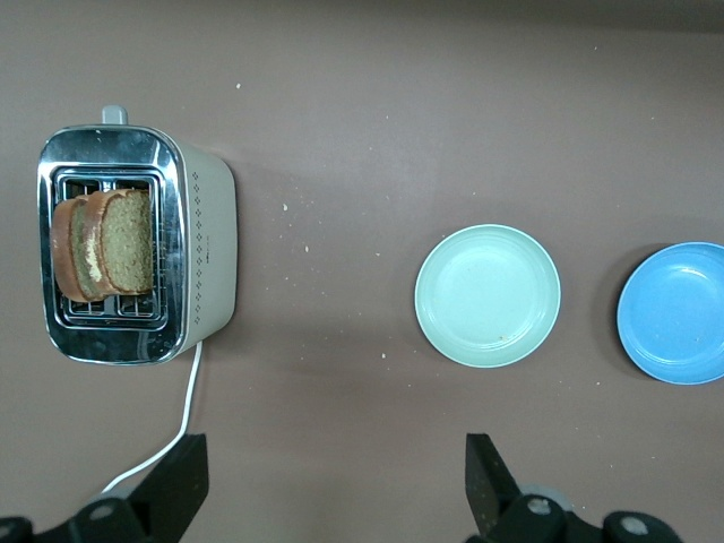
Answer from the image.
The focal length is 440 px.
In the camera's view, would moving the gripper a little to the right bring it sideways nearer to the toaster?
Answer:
no
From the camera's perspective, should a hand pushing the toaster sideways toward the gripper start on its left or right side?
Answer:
left
